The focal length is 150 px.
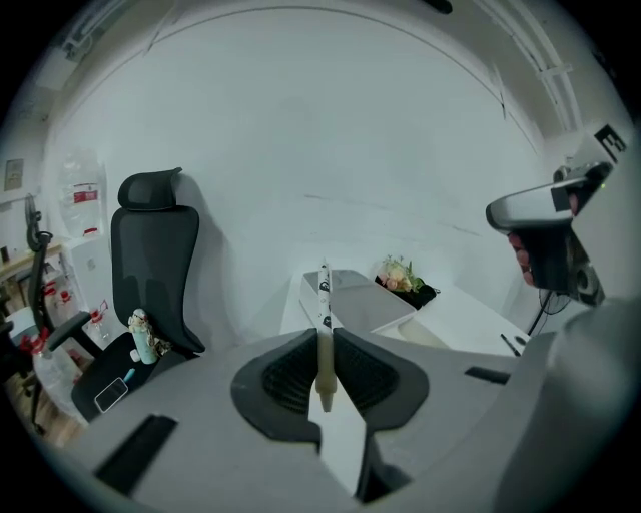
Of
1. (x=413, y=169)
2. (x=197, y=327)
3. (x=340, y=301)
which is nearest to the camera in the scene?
(x=340, y=301)

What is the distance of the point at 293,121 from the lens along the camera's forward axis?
0.444m

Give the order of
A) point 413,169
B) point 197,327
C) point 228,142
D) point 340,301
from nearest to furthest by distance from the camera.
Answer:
point 340,301 < point 228,142 < point 413,169 < point 197,327

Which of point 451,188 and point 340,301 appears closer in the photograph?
point 340,301

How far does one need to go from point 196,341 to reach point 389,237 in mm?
911

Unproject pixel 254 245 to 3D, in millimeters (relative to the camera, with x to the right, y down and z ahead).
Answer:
(-264, -38, 571)

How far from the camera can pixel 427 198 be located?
571mm

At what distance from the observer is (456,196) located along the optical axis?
0.577 m

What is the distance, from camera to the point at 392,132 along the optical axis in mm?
479

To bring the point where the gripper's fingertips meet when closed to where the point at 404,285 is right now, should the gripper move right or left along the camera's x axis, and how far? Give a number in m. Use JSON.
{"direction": "right", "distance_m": 0.312}

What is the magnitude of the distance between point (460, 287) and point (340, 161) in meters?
0.995

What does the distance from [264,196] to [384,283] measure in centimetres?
56.6

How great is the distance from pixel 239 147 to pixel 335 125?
0.364m

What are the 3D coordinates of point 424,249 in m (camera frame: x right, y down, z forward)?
(0.488, -0.027, 0.641)

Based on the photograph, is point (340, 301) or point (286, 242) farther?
point (286, 242)

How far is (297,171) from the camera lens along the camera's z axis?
1.655ft

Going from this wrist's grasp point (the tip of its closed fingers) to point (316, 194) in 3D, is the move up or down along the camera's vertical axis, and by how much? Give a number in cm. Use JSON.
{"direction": "up", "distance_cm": 27.8}

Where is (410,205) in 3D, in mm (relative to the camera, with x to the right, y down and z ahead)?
(377, -212, 575)

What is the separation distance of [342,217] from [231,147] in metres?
0.506

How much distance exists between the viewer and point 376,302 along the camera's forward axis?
34.7 cm

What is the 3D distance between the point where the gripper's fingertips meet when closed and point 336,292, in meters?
0.266

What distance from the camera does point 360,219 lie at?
1.888 ft

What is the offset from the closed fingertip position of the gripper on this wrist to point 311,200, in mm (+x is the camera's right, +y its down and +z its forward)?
(-43, -256, 430)

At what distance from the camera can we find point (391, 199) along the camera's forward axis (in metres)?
0.562

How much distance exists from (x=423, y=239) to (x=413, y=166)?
12.94 inches

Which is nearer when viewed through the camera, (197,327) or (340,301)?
(340,301)

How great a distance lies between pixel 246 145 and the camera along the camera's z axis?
0.455m
